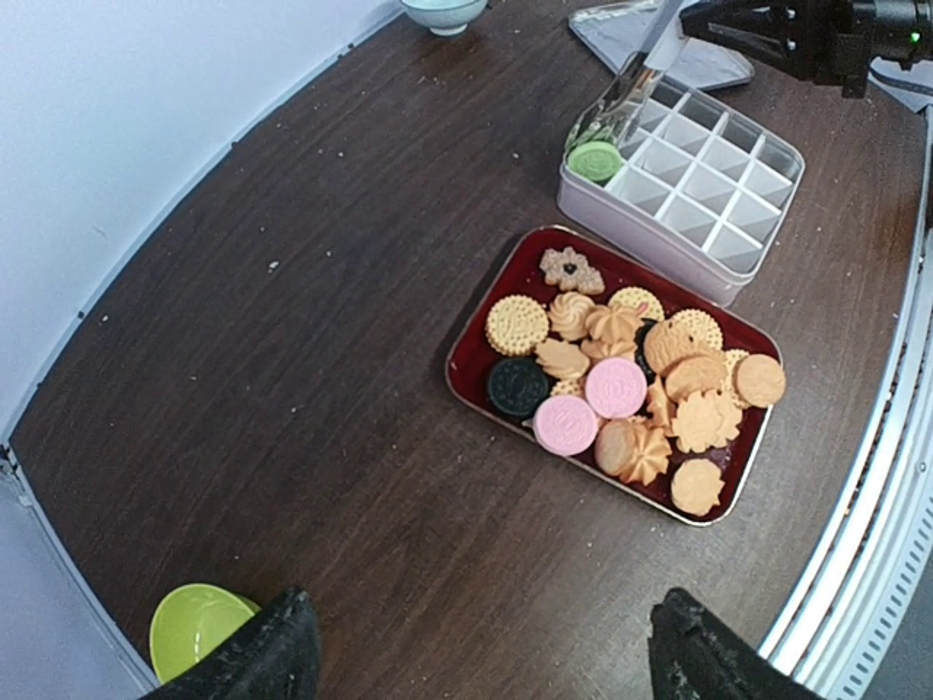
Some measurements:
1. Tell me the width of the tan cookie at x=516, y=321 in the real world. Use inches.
1.9 inches
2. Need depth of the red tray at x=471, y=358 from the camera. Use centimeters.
37.3 centimeters
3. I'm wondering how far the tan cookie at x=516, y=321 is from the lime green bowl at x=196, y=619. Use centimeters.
34.4 centimeters
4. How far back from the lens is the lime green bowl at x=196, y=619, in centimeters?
30.1 centimeters
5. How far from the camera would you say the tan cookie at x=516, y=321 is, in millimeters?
374 millimeters
